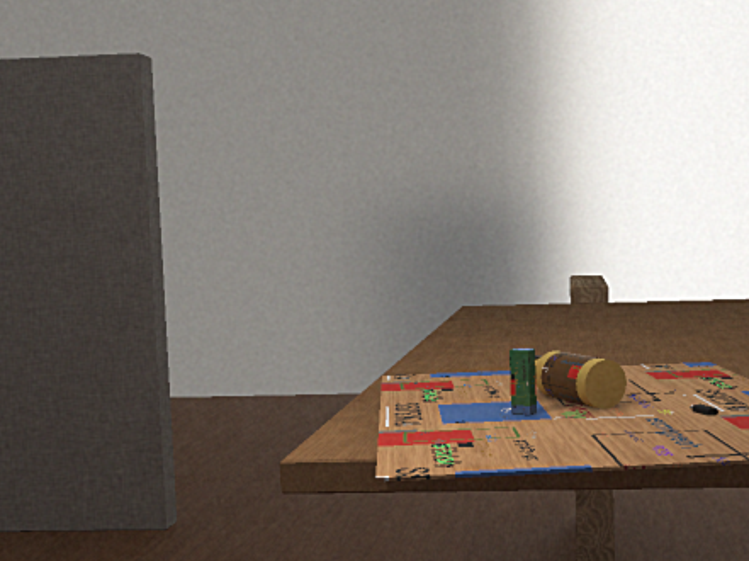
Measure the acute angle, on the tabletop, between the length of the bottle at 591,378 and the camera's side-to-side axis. 68 deg
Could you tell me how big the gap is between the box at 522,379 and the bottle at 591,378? 41 millimeters
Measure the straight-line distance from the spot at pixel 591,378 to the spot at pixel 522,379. 66 millimeters
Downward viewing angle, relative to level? 3 deg
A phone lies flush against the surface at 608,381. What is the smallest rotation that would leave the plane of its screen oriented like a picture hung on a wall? 0 deg
